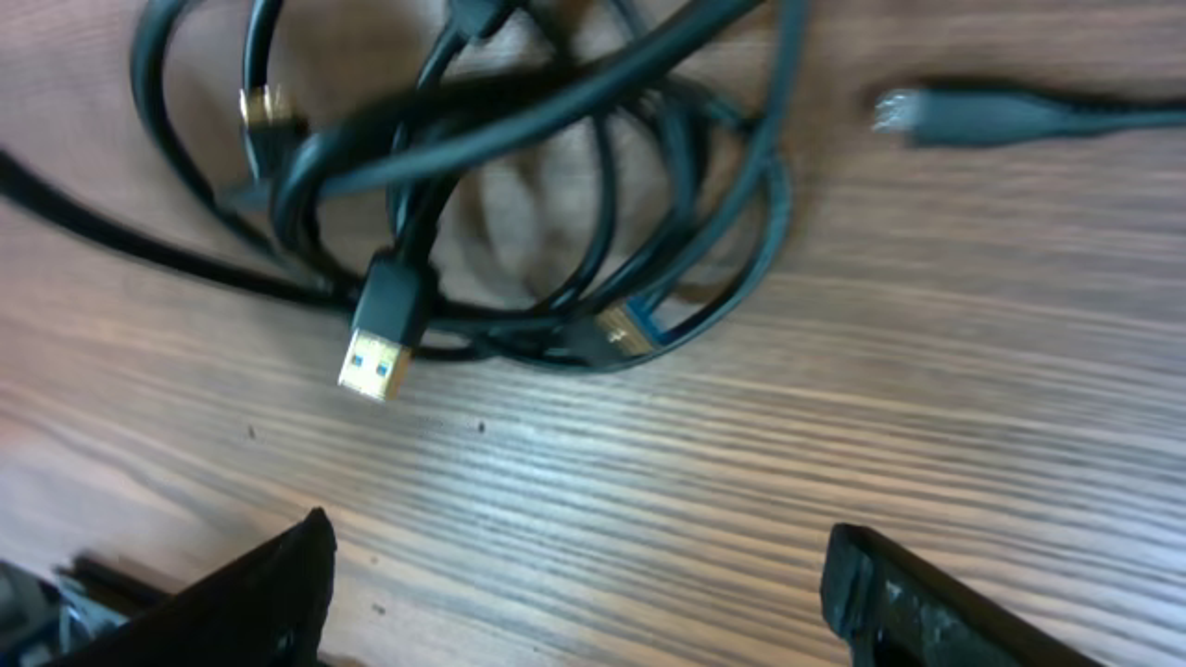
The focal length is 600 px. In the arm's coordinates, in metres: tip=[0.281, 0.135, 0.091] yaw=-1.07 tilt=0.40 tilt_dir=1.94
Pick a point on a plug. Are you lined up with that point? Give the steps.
Plug: at (393, 314)
Going straight down, the gripper lands at: (720, 331)
Error right in the image ≈ -0.054 m
Error up in the image ≈ 0.025 m
Image right, in the arm's axes = (cos(yaw), sin(yaw)) = (cos(-1.07), sin(-1.07)) = (0.480, -0.877)
Image up, in the arm's axes = (-sin(yaw), cos(yaw)) = (0.877, 0.480)
Move = error right * image right + error up * image up = -0.054 * (0.480, -0.877) + 0.025 * (0.877, 0.480) = (-0.004, 0.059) m
Target = tip + move = (0.281, 0.135) + (-0.004, 0.059) = (0.277, 0.194) m
Length of the move = sqrt((-0.004)^2 + 0.059^2) = 0.059 m
Lined up (within 0.02 m)? 0.059 >= 0.02, so no
